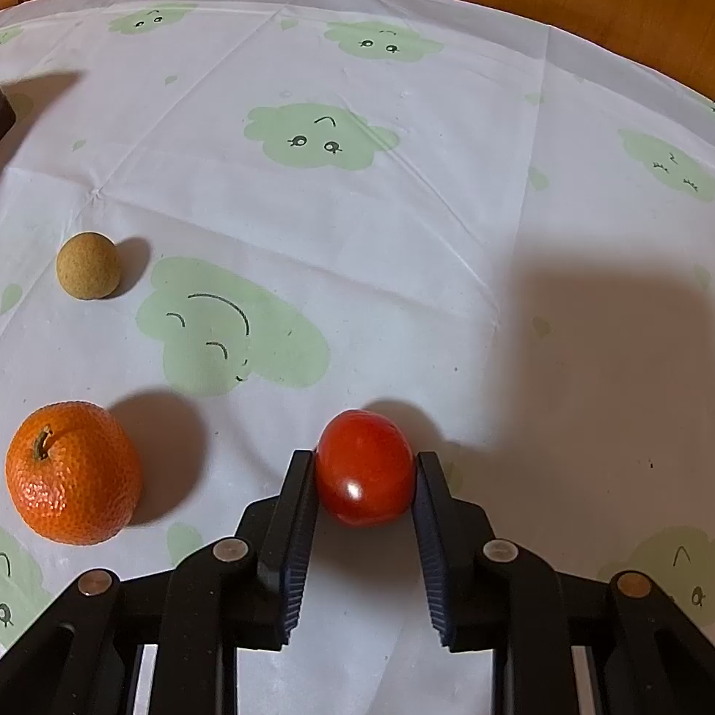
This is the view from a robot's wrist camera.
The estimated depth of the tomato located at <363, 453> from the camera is 10.9 cm.
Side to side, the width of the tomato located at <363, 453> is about 2.5 cm.
